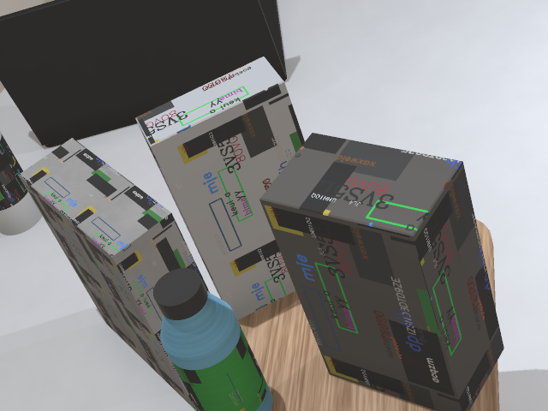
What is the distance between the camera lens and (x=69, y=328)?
110.6cm

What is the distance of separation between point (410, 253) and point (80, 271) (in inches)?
20.50

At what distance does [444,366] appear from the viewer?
2.039 feet

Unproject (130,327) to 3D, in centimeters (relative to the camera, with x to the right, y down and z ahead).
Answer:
(-13.2, 11.2, 98.4)

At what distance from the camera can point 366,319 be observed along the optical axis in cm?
63.2

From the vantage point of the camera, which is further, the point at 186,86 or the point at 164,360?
the point at 186,86

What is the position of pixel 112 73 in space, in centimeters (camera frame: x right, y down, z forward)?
(-19.2, -15.8, 127.3)

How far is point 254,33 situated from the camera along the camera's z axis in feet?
4.104

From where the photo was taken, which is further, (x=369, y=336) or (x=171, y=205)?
(x=171, y=205)

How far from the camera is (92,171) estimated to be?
36.62 inches

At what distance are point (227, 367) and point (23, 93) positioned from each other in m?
0.725

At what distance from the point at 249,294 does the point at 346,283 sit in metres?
0.154

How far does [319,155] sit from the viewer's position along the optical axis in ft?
2.019

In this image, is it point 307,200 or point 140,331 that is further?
point 140,331

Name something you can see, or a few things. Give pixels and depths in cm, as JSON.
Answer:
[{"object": "box", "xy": [112, 245], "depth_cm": 85.0}]

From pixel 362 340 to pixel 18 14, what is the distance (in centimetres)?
70.7

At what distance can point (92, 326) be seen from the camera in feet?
3.602

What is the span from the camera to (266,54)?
1277 millimetres
